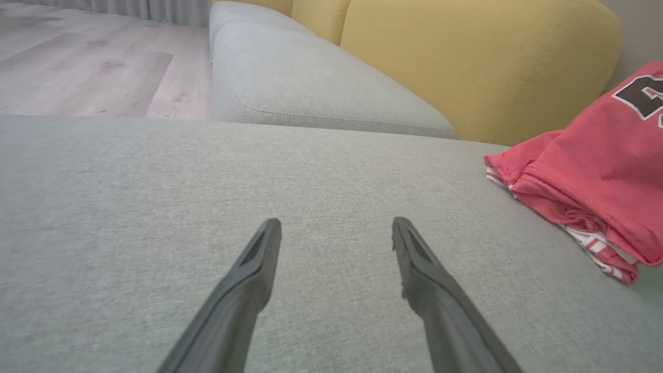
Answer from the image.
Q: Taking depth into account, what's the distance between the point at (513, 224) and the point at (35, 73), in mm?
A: The distance is about 1901 millimetres.
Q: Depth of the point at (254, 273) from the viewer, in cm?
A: About 7.7 centimetres.
